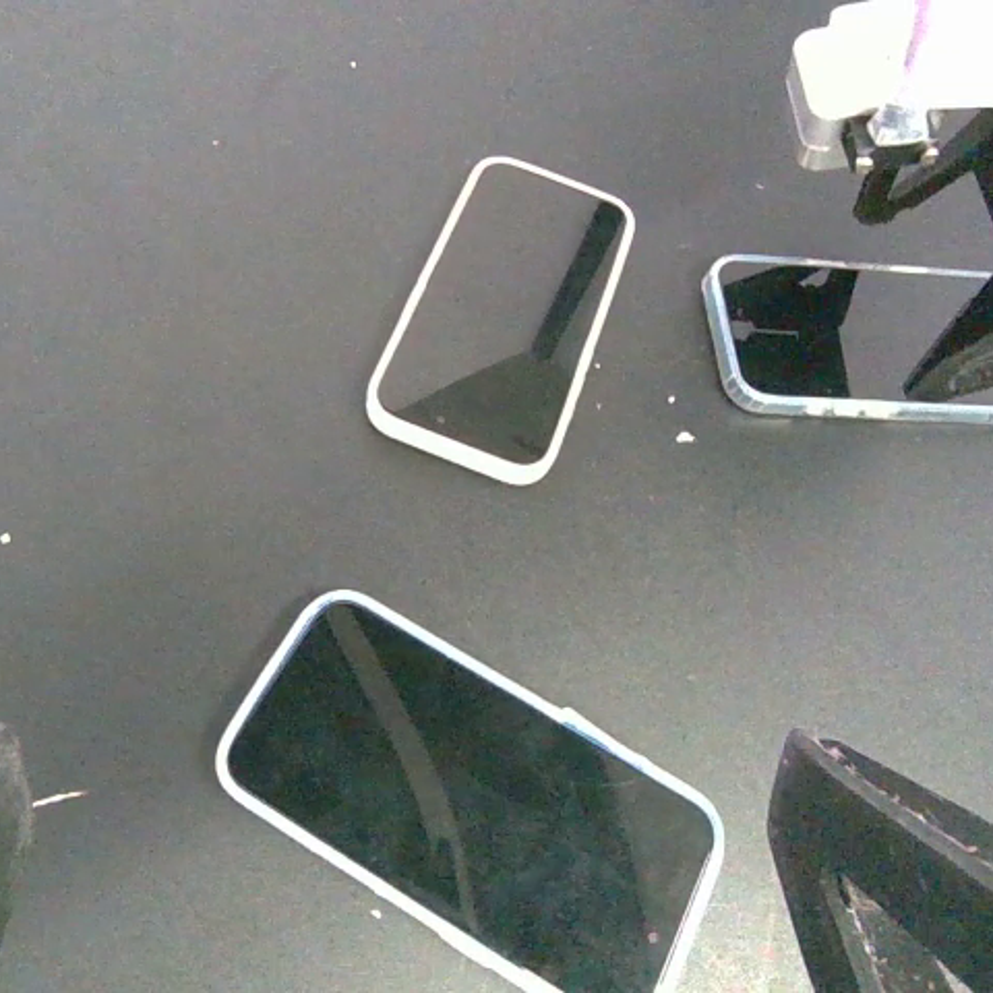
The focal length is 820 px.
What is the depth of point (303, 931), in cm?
24.1
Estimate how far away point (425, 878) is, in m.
0.241
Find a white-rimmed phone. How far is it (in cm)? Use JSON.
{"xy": [555, 857], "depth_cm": 24.8}
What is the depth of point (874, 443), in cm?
33.4
